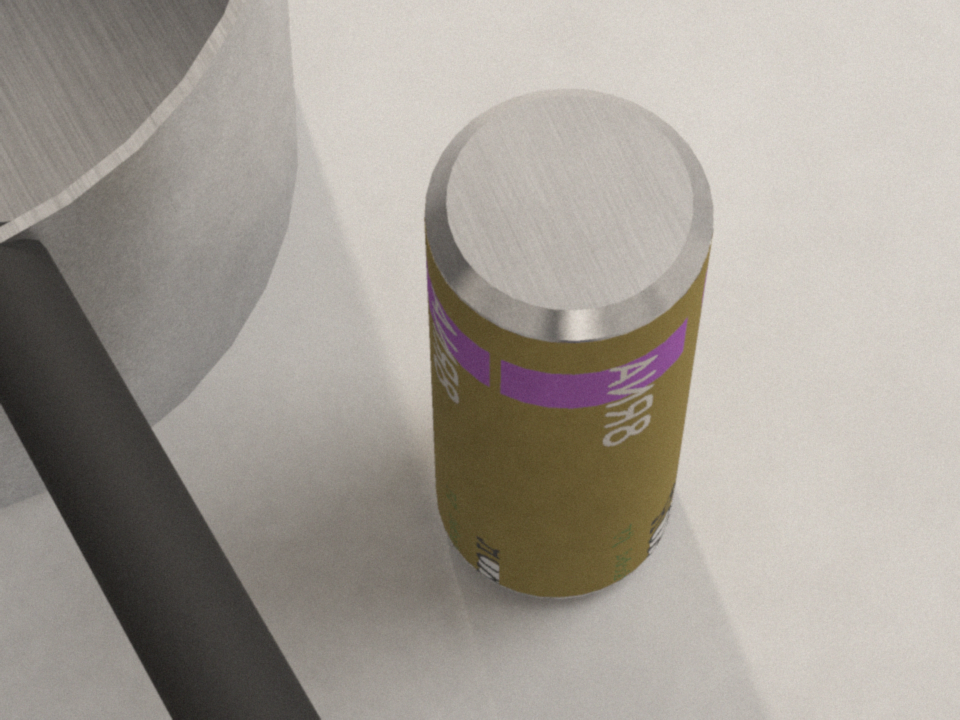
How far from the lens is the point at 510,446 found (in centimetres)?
54.2

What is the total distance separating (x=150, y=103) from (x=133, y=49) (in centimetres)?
1.6

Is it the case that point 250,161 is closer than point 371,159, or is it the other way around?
point 250,161

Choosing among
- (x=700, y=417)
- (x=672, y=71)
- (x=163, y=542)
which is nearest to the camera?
(x=163, y=542)

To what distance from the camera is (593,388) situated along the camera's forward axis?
515mm

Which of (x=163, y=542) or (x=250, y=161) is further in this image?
(x=250, y=161)

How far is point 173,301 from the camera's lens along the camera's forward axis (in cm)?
59.4

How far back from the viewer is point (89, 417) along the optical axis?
19.58 inches

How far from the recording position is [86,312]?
0.566m

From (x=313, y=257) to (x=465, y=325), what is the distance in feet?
0.489

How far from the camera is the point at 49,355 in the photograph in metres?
0.506

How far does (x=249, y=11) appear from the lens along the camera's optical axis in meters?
0.553

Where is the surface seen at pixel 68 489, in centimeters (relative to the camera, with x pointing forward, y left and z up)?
(49.3, 7.3, -2.3)

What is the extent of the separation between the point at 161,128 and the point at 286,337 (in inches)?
4.55

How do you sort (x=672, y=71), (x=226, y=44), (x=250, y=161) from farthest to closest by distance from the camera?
(x=672, y=71)
(x=250, y=161)
(x=226, y=44)

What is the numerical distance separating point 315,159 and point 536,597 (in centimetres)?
12.4

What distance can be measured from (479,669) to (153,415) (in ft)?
0.311

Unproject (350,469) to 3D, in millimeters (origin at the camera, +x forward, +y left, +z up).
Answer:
(628, 29, -25)

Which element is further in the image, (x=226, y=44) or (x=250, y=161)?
(x=250, y=161)

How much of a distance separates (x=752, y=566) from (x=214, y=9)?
0.629 ft

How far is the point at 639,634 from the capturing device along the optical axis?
61.0 cm

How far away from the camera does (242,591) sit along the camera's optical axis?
48.0 centimetres

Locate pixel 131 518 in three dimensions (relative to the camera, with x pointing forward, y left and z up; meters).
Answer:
(0.484, 0.061, -0.028)
